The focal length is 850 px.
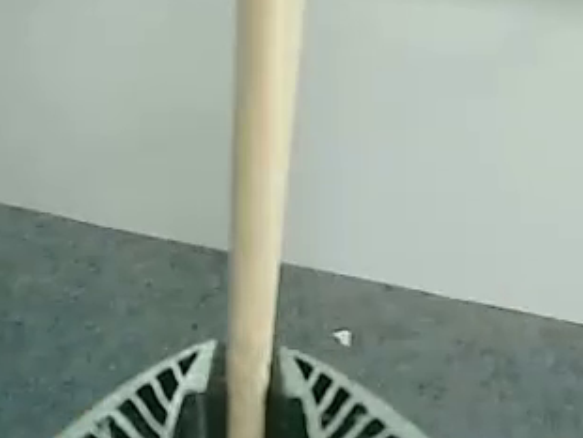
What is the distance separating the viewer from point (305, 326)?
501mm

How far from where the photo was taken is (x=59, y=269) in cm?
54.9

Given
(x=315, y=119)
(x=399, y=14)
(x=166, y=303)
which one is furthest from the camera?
(x=166, y=303)

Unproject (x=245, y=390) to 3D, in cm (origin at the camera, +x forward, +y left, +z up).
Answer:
(12.0, 0.6, -2.4)

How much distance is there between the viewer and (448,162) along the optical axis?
44.5cm

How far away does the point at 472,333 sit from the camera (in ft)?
1.605

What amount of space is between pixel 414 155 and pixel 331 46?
2.96 inches

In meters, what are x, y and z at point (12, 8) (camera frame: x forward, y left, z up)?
(0.471, 0.154, 0.117)

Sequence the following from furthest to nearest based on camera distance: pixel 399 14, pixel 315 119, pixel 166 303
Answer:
pixel 166 303, pixel 315 119, pixel 399 14

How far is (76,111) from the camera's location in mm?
511

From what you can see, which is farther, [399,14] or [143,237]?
[143,237]

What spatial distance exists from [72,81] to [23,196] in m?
0.121

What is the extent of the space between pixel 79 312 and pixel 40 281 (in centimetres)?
4.1

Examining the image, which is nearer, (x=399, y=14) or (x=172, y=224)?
(x=399, y=14)

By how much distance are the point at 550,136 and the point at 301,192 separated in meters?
0.147

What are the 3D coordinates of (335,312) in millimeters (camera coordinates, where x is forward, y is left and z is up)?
(507, -26, -56)

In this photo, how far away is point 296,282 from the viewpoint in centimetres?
52.7

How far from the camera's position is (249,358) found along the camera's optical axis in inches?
4.71

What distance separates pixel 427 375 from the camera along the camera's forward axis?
0.471 m

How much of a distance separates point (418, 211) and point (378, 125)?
61 millimetres

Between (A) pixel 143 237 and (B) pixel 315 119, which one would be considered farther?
(A) pixel 143 237

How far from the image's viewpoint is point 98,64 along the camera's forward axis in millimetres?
479

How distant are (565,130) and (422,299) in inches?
5.78
